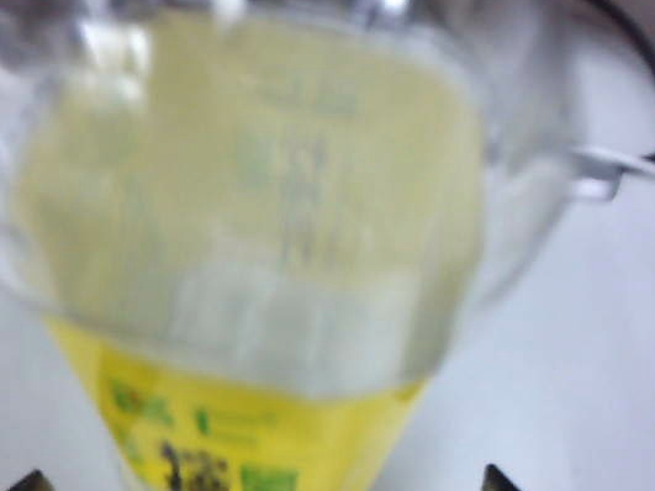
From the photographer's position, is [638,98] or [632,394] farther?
[638,98]

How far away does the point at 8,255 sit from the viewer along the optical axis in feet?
0.602

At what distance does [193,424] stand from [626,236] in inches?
8.15

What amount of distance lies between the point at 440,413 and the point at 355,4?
0.216 metres

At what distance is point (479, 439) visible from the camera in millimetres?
162

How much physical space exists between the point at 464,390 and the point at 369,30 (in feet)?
0.644

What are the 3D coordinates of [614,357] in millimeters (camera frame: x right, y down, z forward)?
(94, 37, 185)

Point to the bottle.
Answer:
(255, 275)

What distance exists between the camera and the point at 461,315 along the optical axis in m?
0.189

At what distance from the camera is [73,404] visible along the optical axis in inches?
6.10

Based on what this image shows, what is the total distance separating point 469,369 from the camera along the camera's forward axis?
176 mm

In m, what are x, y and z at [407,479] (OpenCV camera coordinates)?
(0.022, 0.064, 0.153)

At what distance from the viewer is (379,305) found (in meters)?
0.193

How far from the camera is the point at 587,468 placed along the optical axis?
0.524 feet

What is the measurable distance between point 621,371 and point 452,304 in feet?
0.186

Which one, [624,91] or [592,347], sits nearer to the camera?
[592,347]

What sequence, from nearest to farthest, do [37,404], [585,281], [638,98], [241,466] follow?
1. [241,466]
2. [37,404]
3. [585,281]
4. [638,98]

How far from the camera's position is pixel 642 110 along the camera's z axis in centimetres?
27.7
